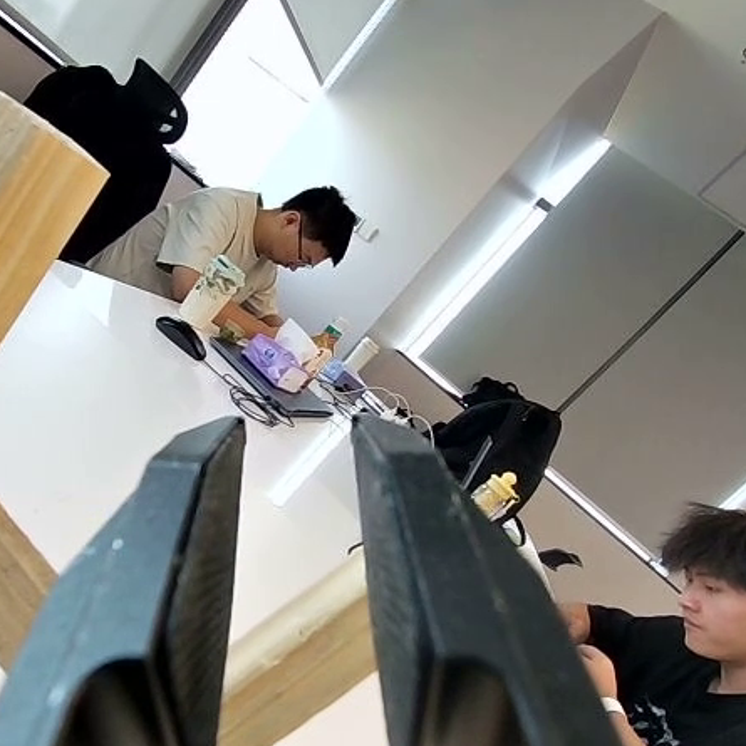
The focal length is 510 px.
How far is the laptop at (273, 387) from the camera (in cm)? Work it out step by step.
Physical size ≈ 27.8 cm
Edges: (215, 350), (320, 418)
Size in pixels = √((320 - 215)² + (418 - 350)²) = 125 px
Distance from the camera = focal length · physical size / size in pixels = 510 · 27.8 / 125 = 113.4 cm
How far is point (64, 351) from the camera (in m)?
0.58
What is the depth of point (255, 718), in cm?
12.1
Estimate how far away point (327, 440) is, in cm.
106.5
